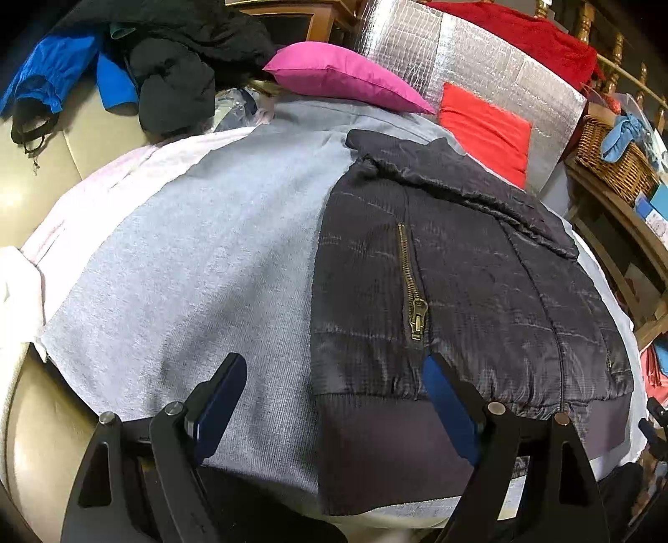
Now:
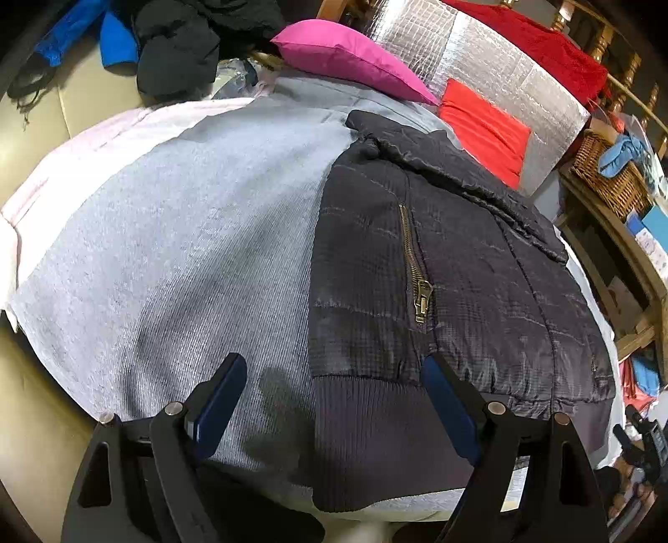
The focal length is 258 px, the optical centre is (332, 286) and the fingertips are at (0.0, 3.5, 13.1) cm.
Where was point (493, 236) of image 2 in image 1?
[496, 243]
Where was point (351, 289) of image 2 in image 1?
[347, 314]
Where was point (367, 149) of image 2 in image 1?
[365, 171]
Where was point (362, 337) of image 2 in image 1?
[357, 358]
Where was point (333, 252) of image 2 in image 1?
[331, 280]
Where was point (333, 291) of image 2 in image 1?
[331, 318]
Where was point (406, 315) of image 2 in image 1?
[401, 334]
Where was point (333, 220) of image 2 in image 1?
[331, 249]
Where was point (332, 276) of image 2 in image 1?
[330, 304]
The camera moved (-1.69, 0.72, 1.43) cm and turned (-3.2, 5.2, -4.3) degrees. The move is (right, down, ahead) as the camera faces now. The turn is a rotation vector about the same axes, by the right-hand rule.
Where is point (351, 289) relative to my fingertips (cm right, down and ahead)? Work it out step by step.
Match in image 1: (347, 314)
Lens distortion: small
Corrected for the turn = (347, 314) rotated by (3.2, -5.2, 4.3) degrees = (322, 300)
Parallax in x = 322 - 351 = -29 px
Pixels from centre = 322 - 332 = -10 px
Depth = (focal length * move right - pixels from centre * move ahead) / parallax = (258 * (-1.69) - (-10) * 1.43) / (-29) = (-436.02 - (-14.3)) / (-29) = -421.72 / (-29) = 14.5 cm
Right of the camera = (x - centre x) * depth / focal length = (351 - 332) * 14.5 / 258 = 1.1 cm
Down from the camera = (y - centre y) * depth / focal length = (289 - 286) * 14.5 / 258 = 0.2 cm
Offset = (right, down, depth) - fingertips = (1.1, 0.2, 14.5) - (0.0, 3.5, 13.1) = (1.1, -3.3, 1.4) cm
Between the fingers? no
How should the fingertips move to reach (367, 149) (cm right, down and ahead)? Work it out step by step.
Match in image 1: (365, 171)
Lens distortion: large, but it has little effect on this depth
Corrected for the turn = (365, 171) rotated by (3.2, -5.2, 4.3) degrees = (351, 156)
Parallax in x = 351 - 367 = -16 px
Pixels from centre = 351 - 332 = 19 px
Depth = (focal length * move right - pixels from centre * move ahead) / parallax = (258 * (-1.69) - 19 * 1.43) / (-16) = (-436.02 - 27.17) / (-16) = -463.19 / (-16) = 28.9 cm
Right of the camera: about 4.4 cm
Down from the camera: about -17.2 cm
Offset = (right, down, depth) - fingertips = (4.4, -17.2, 28.9) - (0.0, 3.5, 13.1) = (4.4, -20.7, 15.8) cm
Between the fingers? no
